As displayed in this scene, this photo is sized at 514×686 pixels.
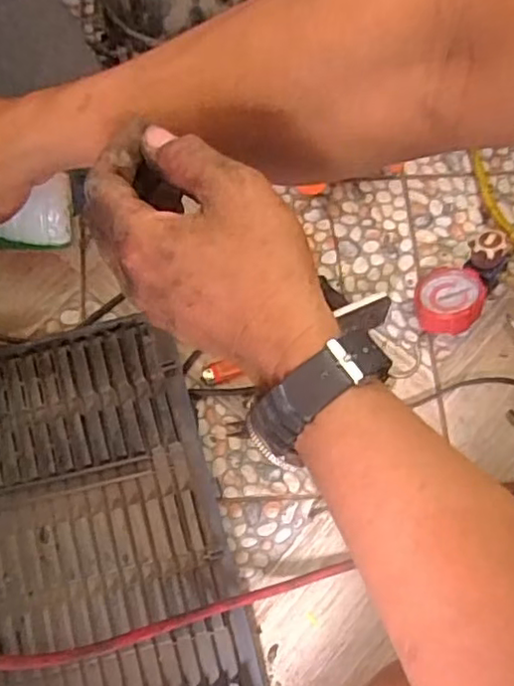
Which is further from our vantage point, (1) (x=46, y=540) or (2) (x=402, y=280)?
(2) (x=402, y=280)

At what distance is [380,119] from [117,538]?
0.438 metres

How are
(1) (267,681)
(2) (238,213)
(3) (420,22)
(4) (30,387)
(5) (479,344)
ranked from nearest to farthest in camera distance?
(2) (238,213) < (3) (420,22) < (1) (267,681) < (4) (30,387) < (5) (479,344)

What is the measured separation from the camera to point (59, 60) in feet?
1.948

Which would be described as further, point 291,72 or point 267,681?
point 267,681

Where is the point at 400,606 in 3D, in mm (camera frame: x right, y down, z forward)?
(58, 107, 240)

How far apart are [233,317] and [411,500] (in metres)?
0.109

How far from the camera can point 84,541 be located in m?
0.587

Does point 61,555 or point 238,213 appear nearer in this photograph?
point 238,213

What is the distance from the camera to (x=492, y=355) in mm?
741

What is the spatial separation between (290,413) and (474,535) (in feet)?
0.290

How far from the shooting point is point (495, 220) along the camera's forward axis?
82.5 cm

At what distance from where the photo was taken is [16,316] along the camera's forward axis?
71.8 cm

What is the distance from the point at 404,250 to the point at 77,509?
490mm

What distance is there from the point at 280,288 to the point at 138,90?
0.163m

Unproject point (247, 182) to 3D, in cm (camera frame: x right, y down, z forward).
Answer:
(-0.6, -6.6, 28.6)

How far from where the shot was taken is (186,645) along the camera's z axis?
55.5cm

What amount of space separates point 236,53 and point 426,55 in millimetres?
92

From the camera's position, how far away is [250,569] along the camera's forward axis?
0.607m

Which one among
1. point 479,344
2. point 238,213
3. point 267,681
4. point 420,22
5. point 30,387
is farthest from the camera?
point 479,344

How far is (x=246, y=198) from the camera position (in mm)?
284

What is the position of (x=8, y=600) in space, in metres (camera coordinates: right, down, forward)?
(-0.246, 0.253, 0.555)

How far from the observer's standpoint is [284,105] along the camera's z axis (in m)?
0.350
